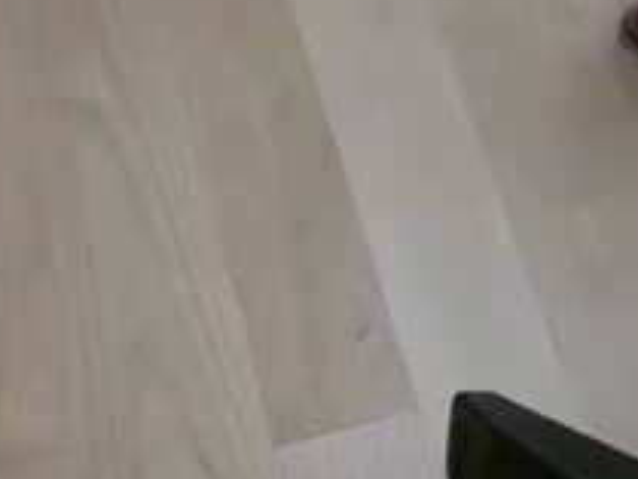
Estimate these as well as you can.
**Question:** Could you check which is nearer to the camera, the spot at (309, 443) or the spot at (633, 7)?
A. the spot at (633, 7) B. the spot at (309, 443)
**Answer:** B

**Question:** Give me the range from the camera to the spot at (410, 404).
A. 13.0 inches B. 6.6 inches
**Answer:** A

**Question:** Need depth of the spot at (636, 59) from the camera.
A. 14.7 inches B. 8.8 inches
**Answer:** A

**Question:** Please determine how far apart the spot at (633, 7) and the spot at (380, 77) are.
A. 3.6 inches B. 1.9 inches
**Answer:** A

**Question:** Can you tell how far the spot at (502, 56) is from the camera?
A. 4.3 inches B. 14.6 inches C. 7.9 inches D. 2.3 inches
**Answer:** B

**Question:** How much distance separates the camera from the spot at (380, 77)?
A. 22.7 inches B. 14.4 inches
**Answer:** B

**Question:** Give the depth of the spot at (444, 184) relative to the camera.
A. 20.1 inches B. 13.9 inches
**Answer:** B

